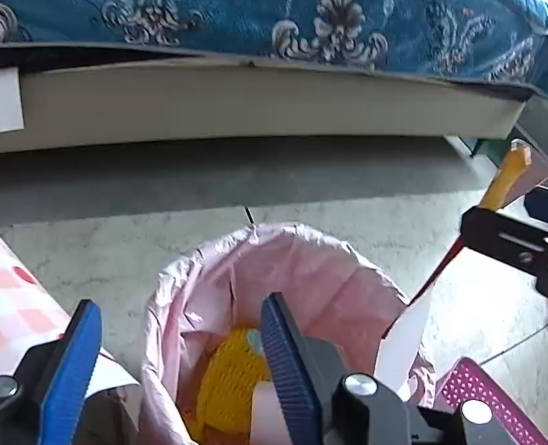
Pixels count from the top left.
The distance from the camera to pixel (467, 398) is 430 mm.
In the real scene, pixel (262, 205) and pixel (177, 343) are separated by 497 mm, point to point.
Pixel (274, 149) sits 964 mm from the camera.
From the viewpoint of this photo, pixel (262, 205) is 831 mm away.
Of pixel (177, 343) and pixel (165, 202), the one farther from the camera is pixel (165, 202).
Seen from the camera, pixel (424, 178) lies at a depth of 1066 mm.
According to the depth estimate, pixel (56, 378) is 73 mm from the camera.
